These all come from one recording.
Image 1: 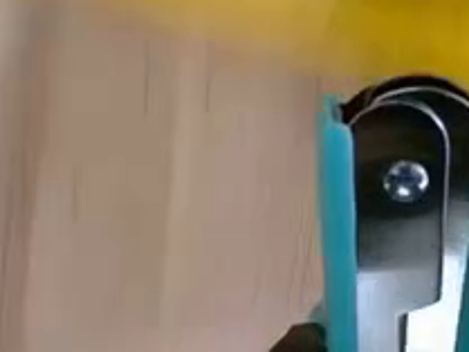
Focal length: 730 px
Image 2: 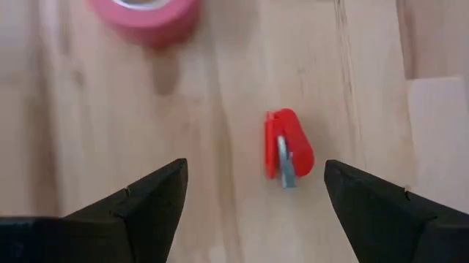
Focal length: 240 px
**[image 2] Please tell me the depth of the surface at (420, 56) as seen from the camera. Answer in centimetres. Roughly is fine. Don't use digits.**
seventeen centimetres

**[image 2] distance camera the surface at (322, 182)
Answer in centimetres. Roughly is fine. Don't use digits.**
sixteen centimetres

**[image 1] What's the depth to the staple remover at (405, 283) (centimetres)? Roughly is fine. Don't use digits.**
nine centimetres

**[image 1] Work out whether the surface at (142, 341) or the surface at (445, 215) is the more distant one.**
the surface at (142, 341)

